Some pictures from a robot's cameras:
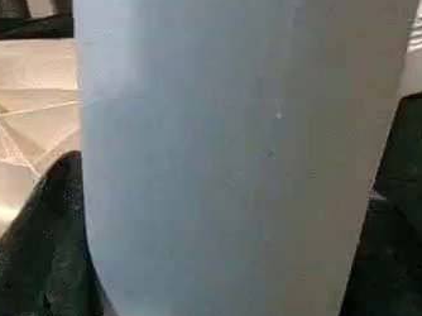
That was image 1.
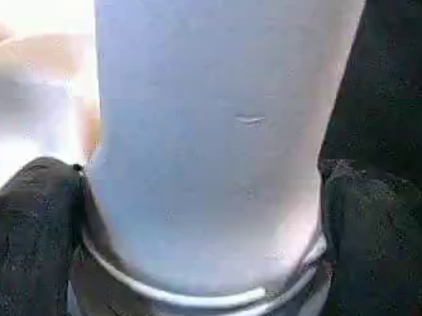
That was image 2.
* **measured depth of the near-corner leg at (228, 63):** 65 mm
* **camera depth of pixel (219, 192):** 79 mm
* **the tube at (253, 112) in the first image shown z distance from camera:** 50 mm
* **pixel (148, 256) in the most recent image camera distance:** 87 mm
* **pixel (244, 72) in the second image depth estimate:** 66 mm
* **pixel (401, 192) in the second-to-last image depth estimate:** 293 mm
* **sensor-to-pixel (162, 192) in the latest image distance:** 80 mm
